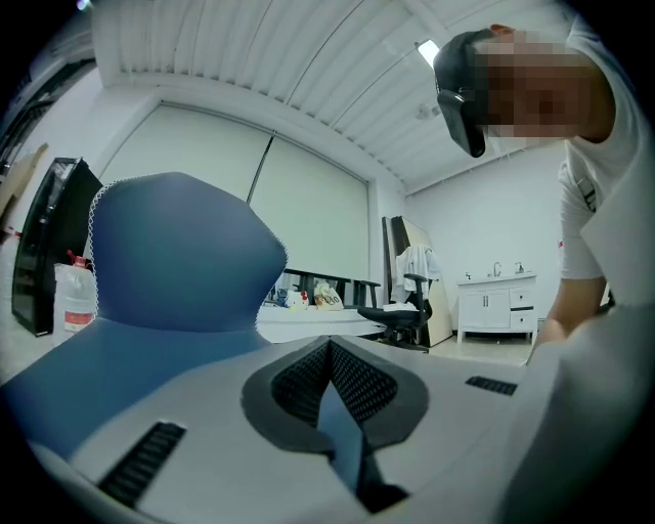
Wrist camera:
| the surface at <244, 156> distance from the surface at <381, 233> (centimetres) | 219 |
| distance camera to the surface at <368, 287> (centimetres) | 236 |
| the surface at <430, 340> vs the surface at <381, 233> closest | surface at <430, 340> |
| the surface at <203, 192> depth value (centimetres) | 33 |
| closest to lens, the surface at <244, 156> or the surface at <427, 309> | surface at <427, 309> |
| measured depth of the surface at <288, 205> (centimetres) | 175 |
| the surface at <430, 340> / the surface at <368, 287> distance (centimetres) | 116 |
